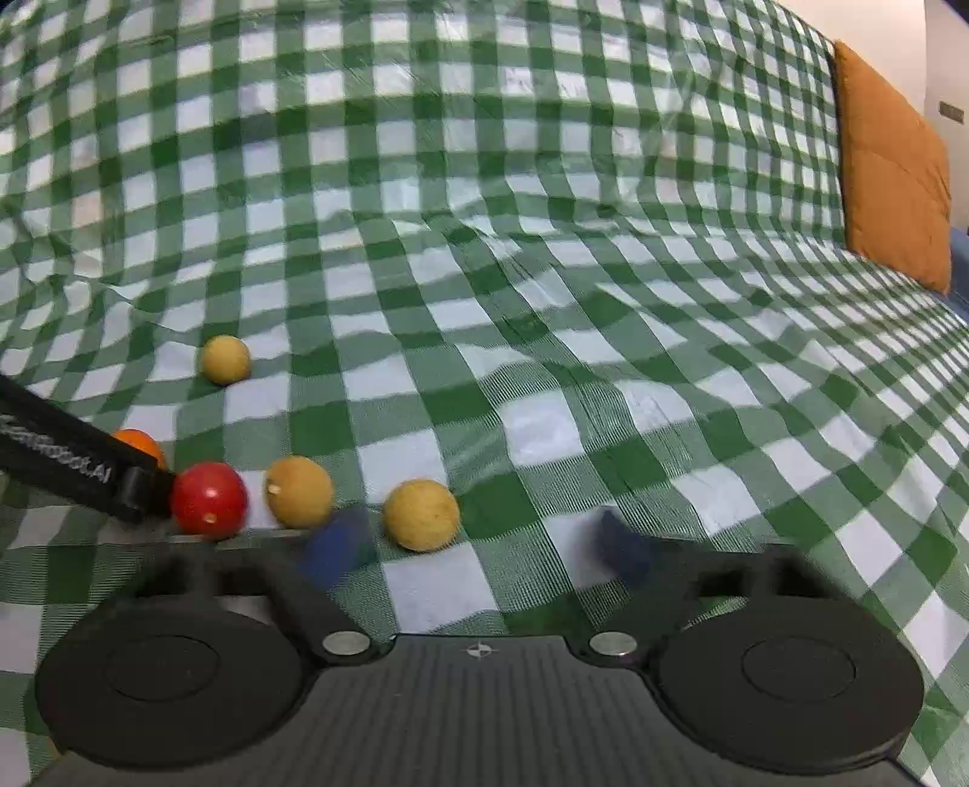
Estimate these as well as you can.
### I'd like the distance from the camera to the round yellow-brown fruit located at column 422, row 517. Answer in cm.
approx. 14.4 cm

### What's the grasp width for the round yellow-brown fruit located at column 422, row 517 in cm?
approx. 2.5 cm

### The checked cloth — depth in cm?
approx. 32.3 cm

